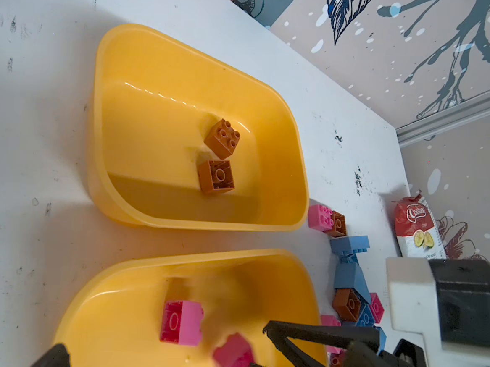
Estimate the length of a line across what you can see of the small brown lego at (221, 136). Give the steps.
Real size ≈ 3.6 cm
Opposite edges: (212, 127), (234, 150)
Size in pixels = sqrt((234 - 212)^2 + (150 - 127)^2) = 32 px
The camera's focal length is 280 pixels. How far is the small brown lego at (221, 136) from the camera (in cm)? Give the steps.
Depth = focal length * real size / size in pixels = 280 * 3.6 / 32 = 31.5 cm
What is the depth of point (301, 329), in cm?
21.9
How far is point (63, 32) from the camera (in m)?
0.27
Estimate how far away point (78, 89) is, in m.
0.26
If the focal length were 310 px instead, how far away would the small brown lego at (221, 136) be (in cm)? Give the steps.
Depth = focal length * real size / size in pixels = 310 * 3.6 / 32 = 34.9 cm
